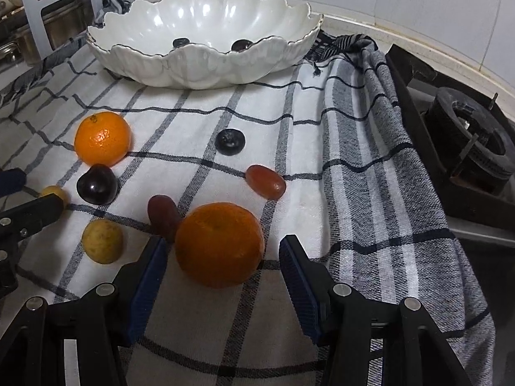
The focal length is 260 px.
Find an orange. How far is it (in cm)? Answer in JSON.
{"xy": [220, 246], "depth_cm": 11.3}
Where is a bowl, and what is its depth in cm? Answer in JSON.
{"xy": [209, 39], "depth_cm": 34.1}
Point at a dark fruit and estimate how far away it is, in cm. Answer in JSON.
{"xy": [98, 184], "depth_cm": 15.6}
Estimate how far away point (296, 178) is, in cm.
17.8
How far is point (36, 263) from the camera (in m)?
0.136
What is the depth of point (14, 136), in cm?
22.7
